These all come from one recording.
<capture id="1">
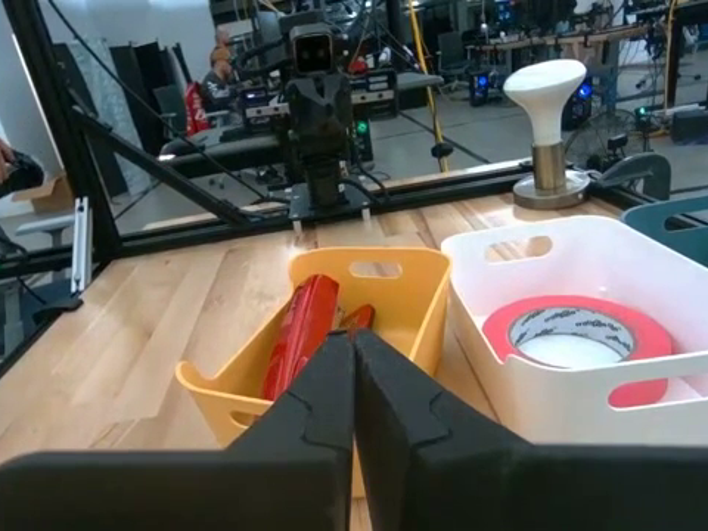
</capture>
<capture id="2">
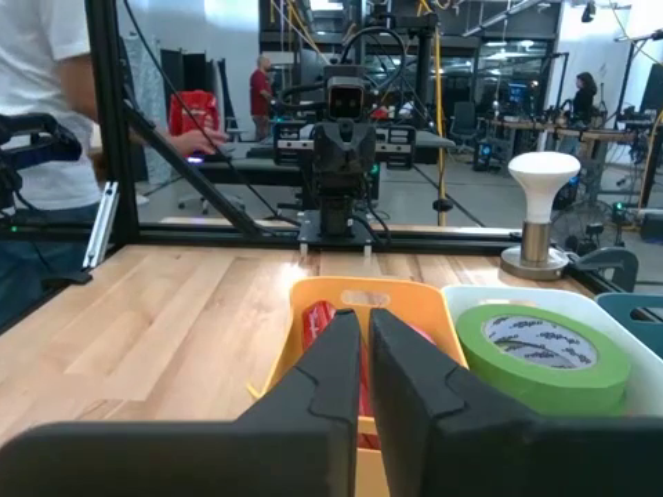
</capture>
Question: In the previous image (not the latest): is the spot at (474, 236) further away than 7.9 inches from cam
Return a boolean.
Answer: true

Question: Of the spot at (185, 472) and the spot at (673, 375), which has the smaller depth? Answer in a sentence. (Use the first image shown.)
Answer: Looking at the spot at (185, 472) and the spot at (673, 375), what sits nearer the lens is the spot at (185, 472).

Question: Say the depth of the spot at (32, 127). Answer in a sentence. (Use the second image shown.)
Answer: From the lens, the spot at (32, 127) is about 32.3 inches away.

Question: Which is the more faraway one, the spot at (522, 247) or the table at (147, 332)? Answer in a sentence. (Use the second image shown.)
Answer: Comparing the spot at (522, 247) with the table at (147, 332), the object at greater depth is the spot at (522, 247).

